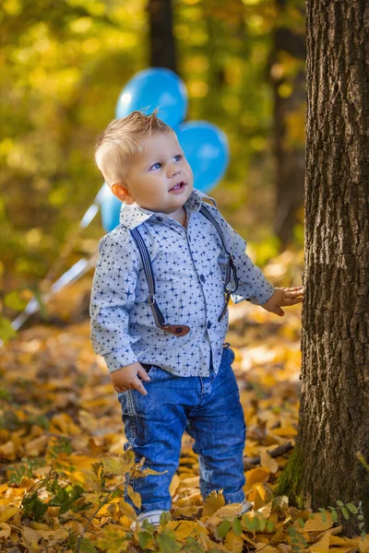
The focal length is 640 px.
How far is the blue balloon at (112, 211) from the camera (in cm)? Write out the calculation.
Edges: (110, 189), (104, 230)
Actual span ≈ 31.1 cm
Span in pixels = √((110 − 104)² + (230 − 189)²) = 41 px
Distance from the camera = focal length × actual span ÷ span in pixels = 640 × 31.1 ÷ 41 = 485.5 cm
